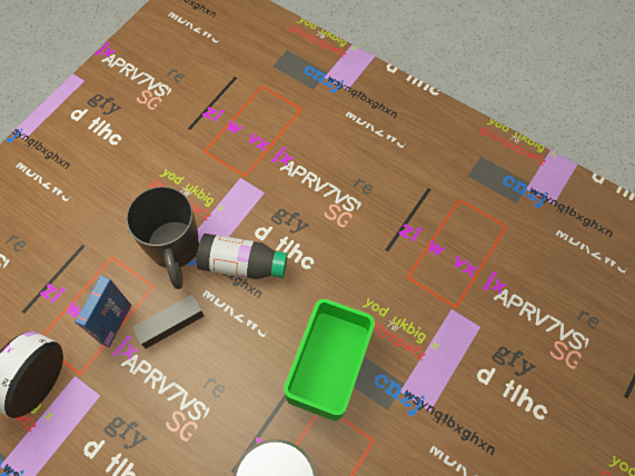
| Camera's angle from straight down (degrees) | 24 degrees |
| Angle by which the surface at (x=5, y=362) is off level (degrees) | 3 degrees |
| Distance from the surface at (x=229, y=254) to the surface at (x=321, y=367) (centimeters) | 16.3 centimeters |
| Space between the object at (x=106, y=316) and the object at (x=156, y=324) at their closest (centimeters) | 2.1 centimeters |
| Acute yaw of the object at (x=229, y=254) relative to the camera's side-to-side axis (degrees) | 10 degrees |
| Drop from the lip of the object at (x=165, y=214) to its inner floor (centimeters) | 7.8 centimeters |
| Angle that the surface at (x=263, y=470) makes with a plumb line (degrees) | 90 degrees |
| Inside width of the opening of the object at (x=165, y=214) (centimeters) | 6.9 centimeters |
